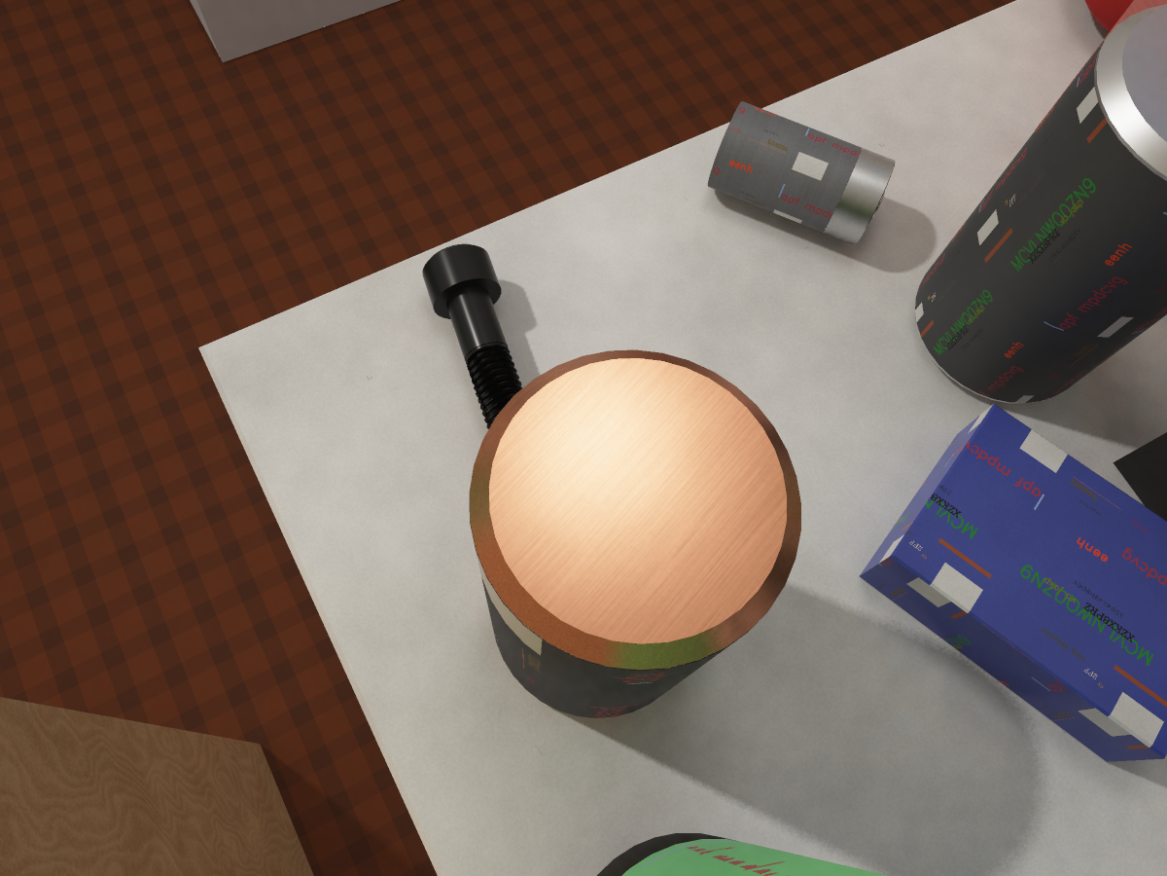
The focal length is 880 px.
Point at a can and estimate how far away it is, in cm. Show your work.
Pixel: (628, 527)
Endpoints: (523, 387), (718, 653)
Size in the image = √((718 − 523)² + (653 − 387)²) = 330 px
Physical size ≈ 6.4 cm
Depth = focal length × physical size ÷ size in the image = 880 × 6.4 ÷ 330 = 17.1 cm
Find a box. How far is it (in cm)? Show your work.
Pixel: (1040, 582)
Endpoints: (997, 680), (1133, 498)
Size in the image = √((1133 − 997)² + (680 − 498)²) = 227 px
Physical size ≈ 7.1 cm
Depth = focal length × physical size ÷ size in the image = 880 × 7.1 ÷ 227 = 27.5 cm
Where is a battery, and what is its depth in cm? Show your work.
Pixel: (800, 173)
Endpoints: (721, 141), (879, 204)
Size in the image = √((879 − 721)² + (204 − 141)²) = 170 px
Physical size ≈ 6.1 cm
Depth = focal length × physical size ÷ size in the image = 880 × 6.1 ÷ 170 = 31.6 cm
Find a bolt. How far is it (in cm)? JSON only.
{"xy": [475, 321], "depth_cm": 29.7}
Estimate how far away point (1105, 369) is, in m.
0.328
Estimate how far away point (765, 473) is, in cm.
17.3
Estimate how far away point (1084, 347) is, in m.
0.276
